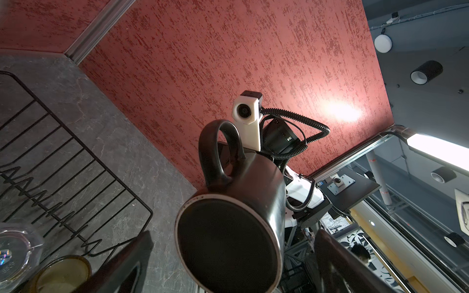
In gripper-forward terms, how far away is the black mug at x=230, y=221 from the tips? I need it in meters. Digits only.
0.011
